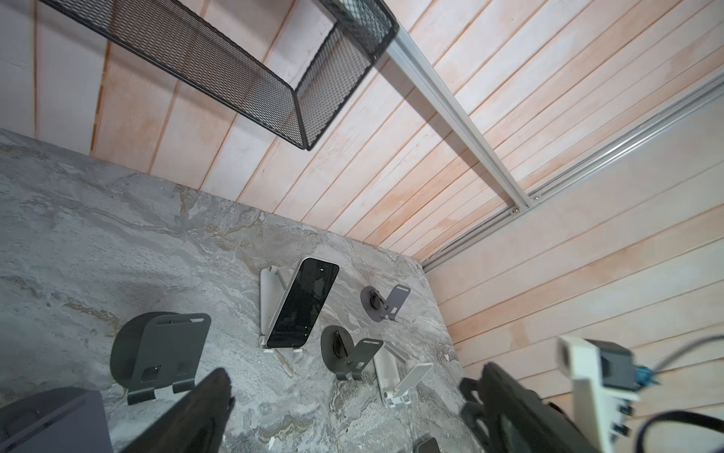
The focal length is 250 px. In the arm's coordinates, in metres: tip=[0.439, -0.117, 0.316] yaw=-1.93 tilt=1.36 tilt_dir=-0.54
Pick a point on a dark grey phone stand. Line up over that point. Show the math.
Dark grey phone stand: at (350, 357)
Where the gripper would land: below the image
Offset right in the image ≈ 0.208 m
Offset up in the image ≈ 0.148 m
Image right, in the arm's axes = (cos(yaw), sin(yaw)) = (cos(-1.93), sin(-1.93)) = (-0.352, -0.936)
Image up, in the arm's axes = (-sin(yaw), cos(yaw)) = (0.936, -0.352)
Move = offset right * image right + offset up * image up = 0.208 * (-0.352, -0.936) + 0.148 * (0.936, -0.352) = (0.065, -0.247) m
Target = tip + move = (0.439, -0.117) + (0.065, -0.247) = (0.504, -0.364) m
Length of the move = sqrt(0.065^2 + (-0.247)^2) = 0.255 m
Lined up before moving (within 0.02 m)? 0.255 >= 0.02, so no
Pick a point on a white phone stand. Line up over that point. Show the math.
White phone stand: at (275, 279)
Where the gripper would land: below the image
Offset right in the image ≈ 0.063 m
Offset up in the image ≈ 0.250 m
Image right, in the arm's axes = (cos(yaw), sin(yaw)) = (cos(-1.93), sin(-1.93)) = (-0.352, -0.936)
Image up, in the arm's axes = (-sin(yaw), cos(yaw)) = (0.936, -0.352)
Move = offset right * image right + offset up * image up = 0.063 * (-0.352, -0.936) + 0.250 * (0.936, -0.352) = (0.212, -0.147) m
Target = tip + move = (0.439, -0.117) + (0.212, -0.147) = (0.651, -0.264) m
Length of the move = sqrt(0.212^2 + (-0.147)^2) = 0.258 m
Lined up before moving (within 0.02 m)? 0.258 >= 0.02, so no
